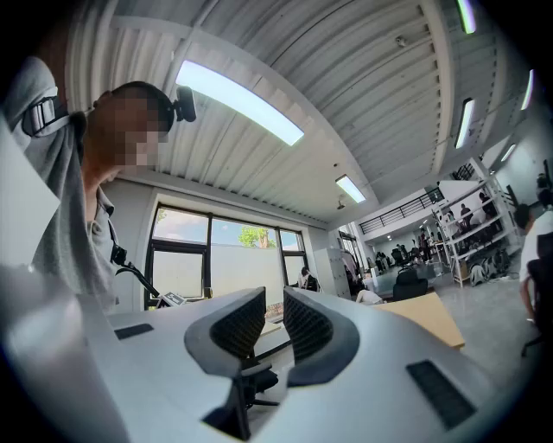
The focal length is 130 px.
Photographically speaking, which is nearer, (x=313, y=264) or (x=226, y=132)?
(x=226, y=132)

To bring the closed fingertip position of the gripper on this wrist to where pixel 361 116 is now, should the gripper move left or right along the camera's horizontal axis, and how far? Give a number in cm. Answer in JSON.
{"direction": "right", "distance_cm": 110.5}

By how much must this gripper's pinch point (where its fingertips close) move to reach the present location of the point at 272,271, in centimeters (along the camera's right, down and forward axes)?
(-8.2, 105.0, 273.1)

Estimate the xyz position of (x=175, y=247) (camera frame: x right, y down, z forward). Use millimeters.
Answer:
(-1630, 401, 1793)

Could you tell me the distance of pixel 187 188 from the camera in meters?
1.829

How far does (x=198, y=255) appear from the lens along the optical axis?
78.62 inches

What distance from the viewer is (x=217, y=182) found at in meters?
2.083

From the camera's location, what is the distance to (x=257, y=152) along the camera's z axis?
1.678 metres

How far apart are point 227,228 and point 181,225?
2.811 feet

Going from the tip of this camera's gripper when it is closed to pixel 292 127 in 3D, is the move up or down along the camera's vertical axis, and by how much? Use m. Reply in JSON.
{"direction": "up", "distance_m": 0.946}

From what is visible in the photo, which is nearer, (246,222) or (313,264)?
(246,222)

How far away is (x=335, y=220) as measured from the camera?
14.253 feet

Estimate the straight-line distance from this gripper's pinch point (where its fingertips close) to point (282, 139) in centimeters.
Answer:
139.3

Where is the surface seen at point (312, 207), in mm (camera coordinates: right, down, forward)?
(949, -399, 3380)

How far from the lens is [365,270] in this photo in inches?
238.16

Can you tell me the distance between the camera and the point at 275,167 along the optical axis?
1.980 m

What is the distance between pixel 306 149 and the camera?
5.605 feet

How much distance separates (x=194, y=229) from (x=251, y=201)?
1.222 metres

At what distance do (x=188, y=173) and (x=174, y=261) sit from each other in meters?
1.415

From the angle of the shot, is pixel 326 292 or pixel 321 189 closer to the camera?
pixel 321 189

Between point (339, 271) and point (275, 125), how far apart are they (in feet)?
11.612

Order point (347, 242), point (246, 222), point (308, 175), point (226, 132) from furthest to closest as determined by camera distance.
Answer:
point (347, 242), point (246, 222), point (308, 175), point (226, 132)

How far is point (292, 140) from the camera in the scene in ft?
3.950

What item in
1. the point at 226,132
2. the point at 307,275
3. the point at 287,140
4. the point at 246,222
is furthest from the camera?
the point at 246,222

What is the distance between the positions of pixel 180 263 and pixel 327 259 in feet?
10.364

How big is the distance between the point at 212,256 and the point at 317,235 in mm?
3090

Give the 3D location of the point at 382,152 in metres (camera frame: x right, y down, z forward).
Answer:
(1.878, -1.236, 1.784)
